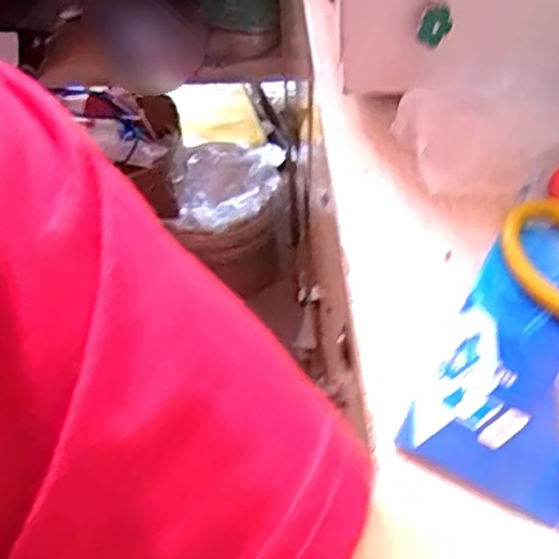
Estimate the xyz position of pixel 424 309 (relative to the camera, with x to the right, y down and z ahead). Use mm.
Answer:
(64, 13, 320)

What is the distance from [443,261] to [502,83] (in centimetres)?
9.3

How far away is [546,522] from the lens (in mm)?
259

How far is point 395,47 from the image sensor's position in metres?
0.358

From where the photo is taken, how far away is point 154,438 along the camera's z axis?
15.2cm

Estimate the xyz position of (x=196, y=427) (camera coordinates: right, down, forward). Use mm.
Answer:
(-16, 30, 156)

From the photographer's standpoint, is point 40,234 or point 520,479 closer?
point 40,234

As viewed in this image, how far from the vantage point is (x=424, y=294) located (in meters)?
0.325

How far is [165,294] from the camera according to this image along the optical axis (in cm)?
16.8

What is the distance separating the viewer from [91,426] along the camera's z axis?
14.9 centimetres

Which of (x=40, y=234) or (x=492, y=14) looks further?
(x=492, y=14)

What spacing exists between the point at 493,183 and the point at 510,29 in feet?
0.245

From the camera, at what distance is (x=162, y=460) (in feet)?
0.495

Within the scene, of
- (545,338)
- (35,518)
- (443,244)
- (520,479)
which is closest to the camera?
(35,518)

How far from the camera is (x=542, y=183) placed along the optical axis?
1.163 feet

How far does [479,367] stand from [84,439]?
189mm

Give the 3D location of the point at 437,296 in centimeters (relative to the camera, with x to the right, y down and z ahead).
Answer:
(7.0, 0.8, 32.3)

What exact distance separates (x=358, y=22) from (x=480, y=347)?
0.174 metres

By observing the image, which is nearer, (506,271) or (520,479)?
(520,479)

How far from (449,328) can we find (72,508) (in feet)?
0.650

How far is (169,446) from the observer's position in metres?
0.152

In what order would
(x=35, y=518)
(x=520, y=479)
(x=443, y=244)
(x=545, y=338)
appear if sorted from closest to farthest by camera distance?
(x=35, y=518) → (x=520, y=479) → (x=545, y=338) → (x=443, y=244)

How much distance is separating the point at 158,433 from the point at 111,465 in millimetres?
10
